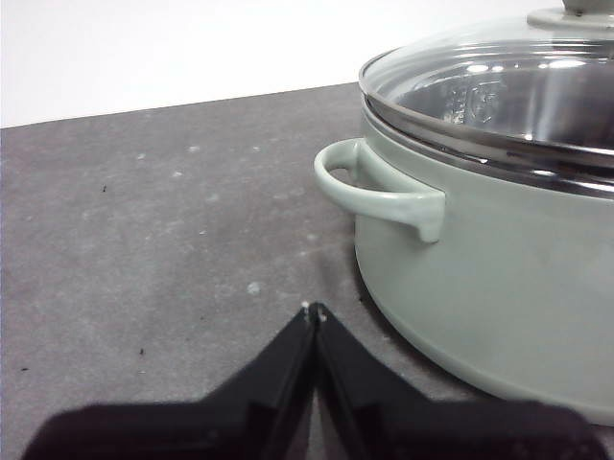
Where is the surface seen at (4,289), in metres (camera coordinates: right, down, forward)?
(-0.246, 0.047, 0.346)

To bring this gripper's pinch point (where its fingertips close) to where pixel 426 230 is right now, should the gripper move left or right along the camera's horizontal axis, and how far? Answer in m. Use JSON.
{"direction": "right", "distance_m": 0.048}

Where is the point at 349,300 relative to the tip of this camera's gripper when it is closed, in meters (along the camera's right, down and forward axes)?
(0.025, 0.023, 0.178)

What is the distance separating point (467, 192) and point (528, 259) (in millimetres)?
34

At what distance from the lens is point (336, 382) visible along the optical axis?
0.087m

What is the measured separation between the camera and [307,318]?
11.8cm

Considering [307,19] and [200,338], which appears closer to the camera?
[200,338]

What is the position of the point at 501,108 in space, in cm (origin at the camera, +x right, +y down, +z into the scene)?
(14.3, -9.3, 33.4)

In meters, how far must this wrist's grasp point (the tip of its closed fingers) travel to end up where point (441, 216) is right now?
0.080

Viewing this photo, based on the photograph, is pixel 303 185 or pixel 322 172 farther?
pixel 303 185

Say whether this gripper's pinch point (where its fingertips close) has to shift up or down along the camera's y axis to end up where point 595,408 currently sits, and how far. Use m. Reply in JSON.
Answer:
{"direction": "down", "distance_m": 0.050}

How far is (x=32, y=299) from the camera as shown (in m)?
0.335

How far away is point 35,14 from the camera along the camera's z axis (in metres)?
0.608

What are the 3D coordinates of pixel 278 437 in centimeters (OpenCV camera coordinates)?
(-0.6, 3.6, 7.7)

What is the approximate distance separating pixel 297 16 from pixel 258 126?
216mm

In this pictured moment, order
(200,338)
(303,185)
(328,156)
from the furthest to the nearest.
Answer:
1. (303,185)
2. (200,338)
3. (328,156)

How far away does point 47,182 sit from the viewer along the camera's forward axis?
506 millimetres

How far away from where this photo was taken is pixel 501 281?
0.179 meters

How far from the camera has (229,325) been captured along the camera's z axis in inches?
11.79

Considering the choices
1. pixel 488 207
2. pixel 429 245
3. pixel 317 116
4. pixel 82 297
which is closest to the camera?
pixel 488 207

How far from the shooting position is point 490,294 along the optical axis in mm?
185

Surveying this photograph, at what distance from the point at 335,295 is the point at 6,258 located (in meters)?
0.295

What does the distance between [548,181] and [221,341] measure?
21.7 centimetres

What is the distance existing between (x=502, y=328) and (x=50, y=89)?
2.376 ft

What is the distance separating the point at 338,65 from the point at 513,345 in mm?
656

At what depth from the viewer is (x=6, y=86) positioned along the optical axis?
64.6cm

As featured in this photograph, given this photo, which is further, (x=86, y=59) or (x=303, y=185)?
(x=86, y=59)
